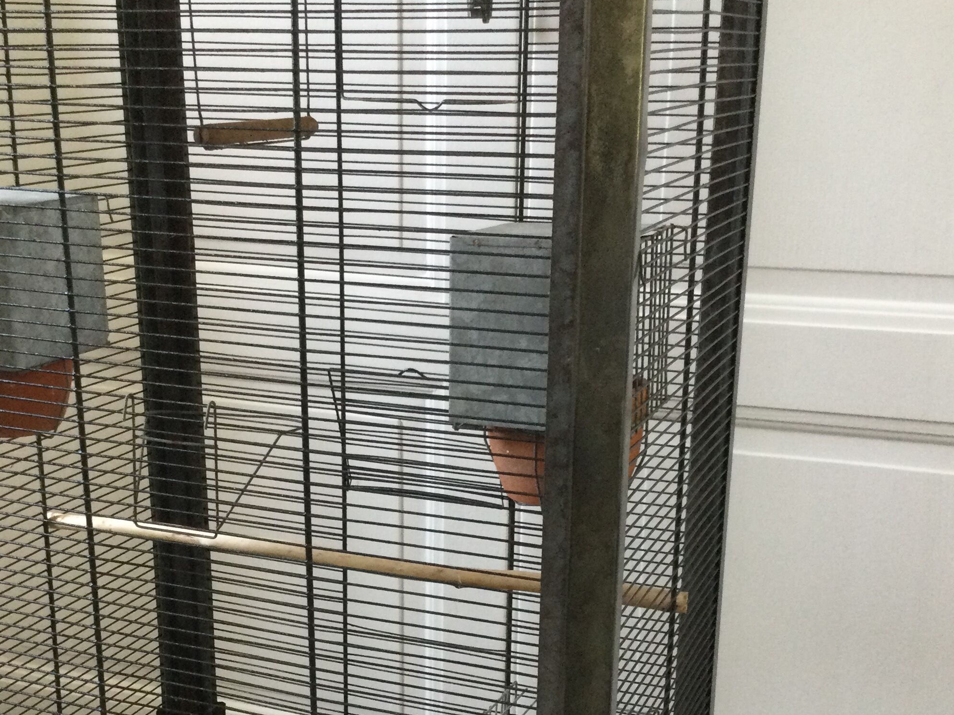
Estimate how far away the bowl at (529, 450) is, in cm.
90.8
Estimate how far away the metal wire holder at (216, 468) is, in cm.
94.7
